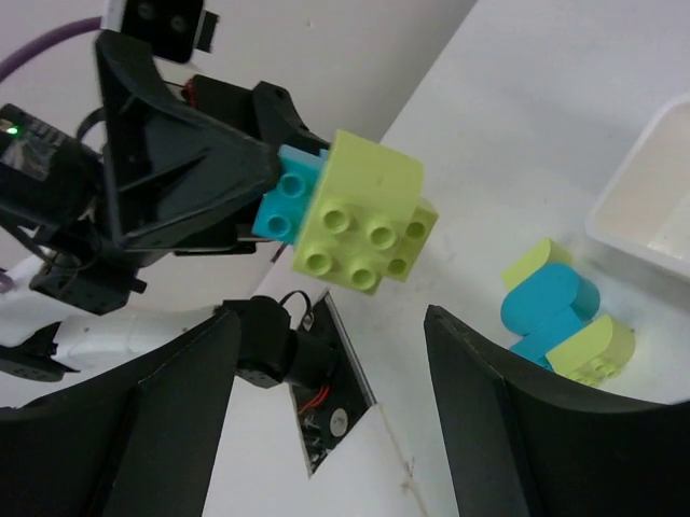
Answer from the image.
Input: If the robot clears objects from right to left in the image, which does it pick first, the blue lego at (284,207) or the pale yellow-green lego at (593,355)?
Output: The pale yellow-green lego.
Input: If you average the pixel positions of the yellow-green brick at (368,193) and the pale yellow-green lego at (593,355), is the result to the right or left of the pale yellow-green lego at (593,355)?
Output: Left.
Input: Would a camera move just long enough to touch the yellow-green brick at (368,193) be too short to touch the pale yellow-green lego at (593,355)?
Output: Yes.
